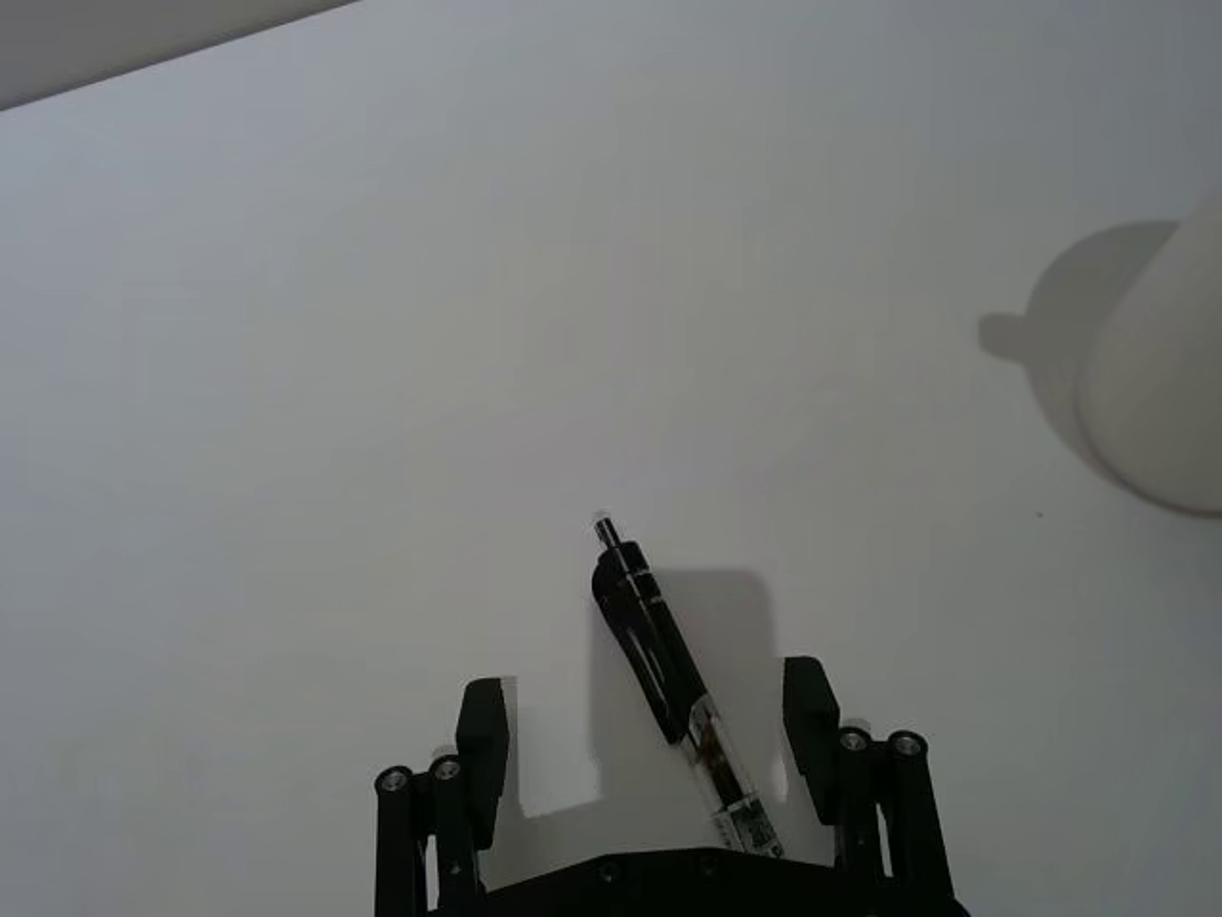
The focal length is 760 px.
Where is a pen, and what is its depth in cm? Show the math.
Pixel: (631, 600)
Endpoints: (650, 704), (702, 680)
Size in pixels = √((702 - 650)² + (704 - 680)²) = 57 px
Physical size ≈ 1.3 cm
Distance from the camera = focal length · physical size / size in pixels = 760 · 1.3 / 57 = 17.3 cm
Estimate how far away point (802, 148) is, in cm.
24.0
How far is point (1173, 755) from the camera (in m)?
0.174
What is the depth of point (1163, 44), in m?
0.257
